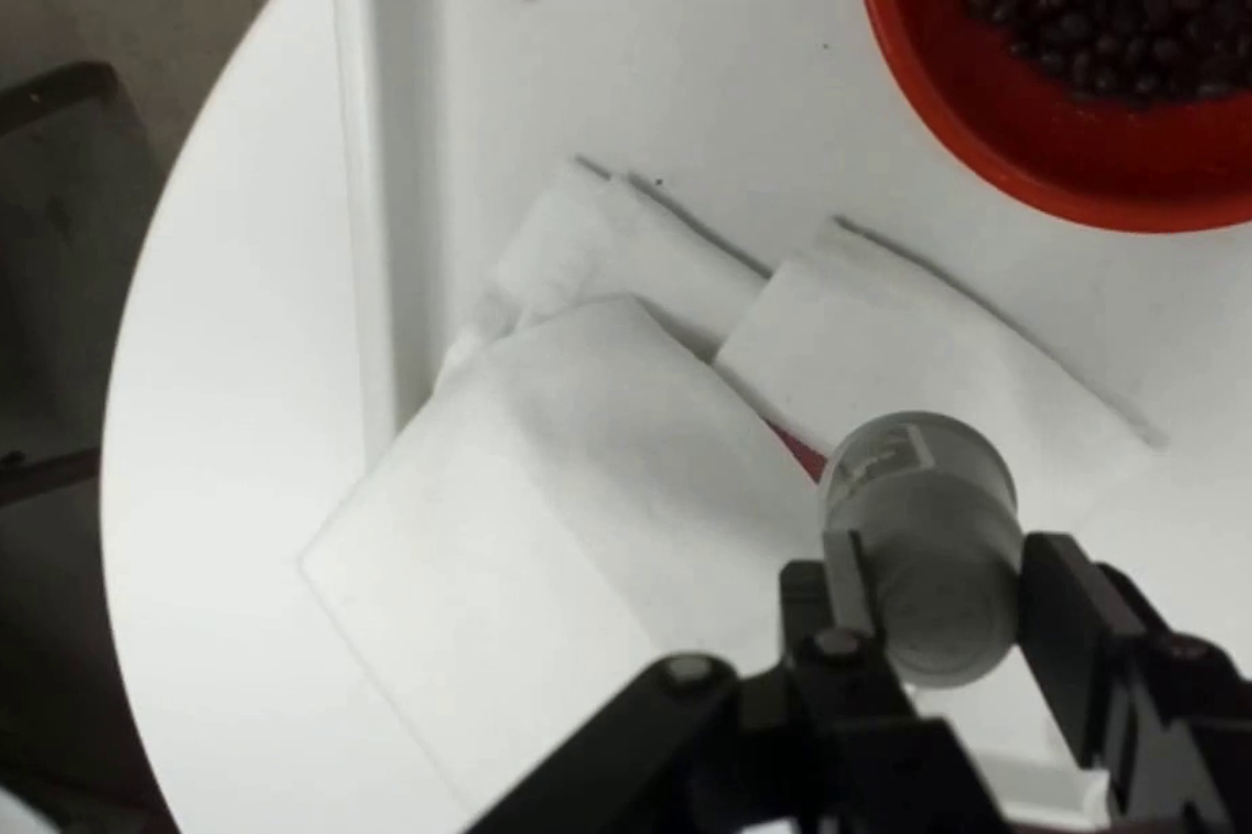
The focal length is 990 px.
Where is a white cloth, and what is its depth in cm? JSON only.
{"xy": [863, 343], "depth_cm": 32.7}
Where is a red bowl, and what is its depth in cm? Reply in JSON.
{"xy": [1188, 167], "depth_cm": 26.9}
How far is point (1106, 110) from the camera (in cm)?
28.5
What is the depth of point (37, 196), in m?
1.182
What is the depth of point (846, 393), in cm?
33.4
